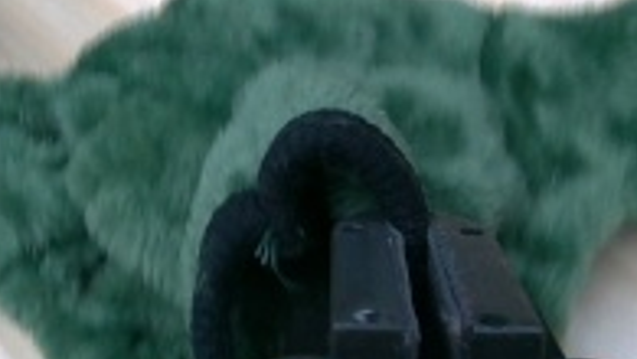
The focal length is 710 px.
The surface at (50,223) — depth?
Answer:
Around 7.2 inches.
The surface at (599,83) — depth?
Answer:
Around 7.3 inches.
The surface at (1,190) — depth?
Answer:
Around 7.4 inches.
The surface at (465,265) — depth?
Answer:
Around 3.4 inches.
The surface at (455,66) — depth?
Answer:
Around 7.4 inches.
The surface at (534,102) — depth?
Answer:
Around 7.2 inches.
